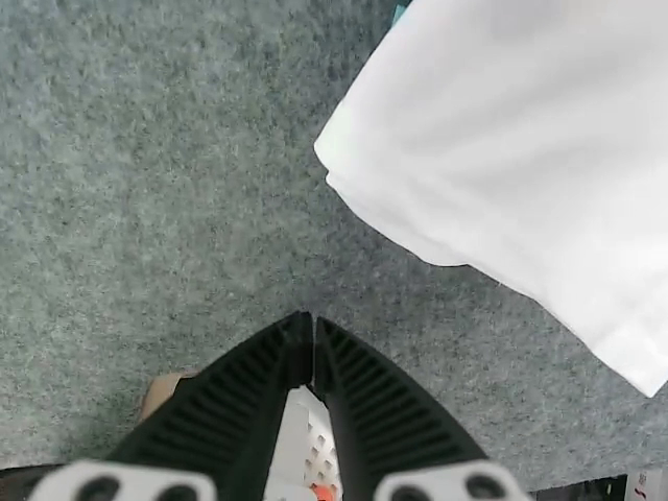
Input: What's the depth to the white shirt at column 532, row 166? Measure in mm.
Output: 148 mm.
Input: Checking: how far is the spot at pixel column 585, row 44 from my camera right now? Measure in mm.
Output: 135 mm.
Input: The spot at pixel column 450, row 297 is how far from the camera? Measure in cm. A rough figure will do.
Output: 23 cm.
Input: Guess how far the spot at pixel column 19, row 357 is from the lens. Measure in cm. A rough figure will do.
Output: 24 cm.
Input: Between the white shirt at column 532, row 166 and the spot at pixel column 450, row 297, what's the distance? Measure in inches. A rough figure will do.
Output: 4 in.
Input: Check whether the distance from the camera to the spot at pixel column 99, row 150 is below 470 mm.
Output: Yes.
